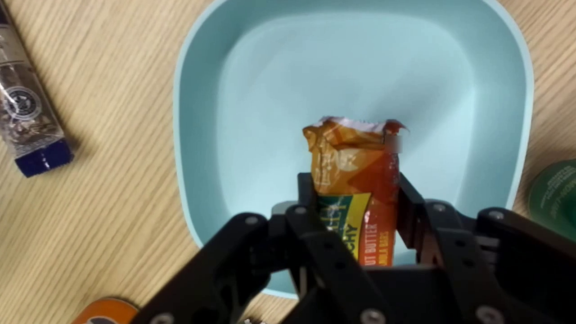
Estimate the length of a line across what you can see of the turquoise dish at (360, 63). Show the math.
Physical size ≈ 19.3 cm
Edge pixels: (173, 124), (531, 117)
Apparent size = sqrt((531 - 173)^2 + (124 - 117)^2) = 358 px
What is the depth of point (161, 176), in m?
0.231
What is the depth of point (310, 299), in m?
0.087
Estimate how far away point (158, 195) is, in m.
0.235
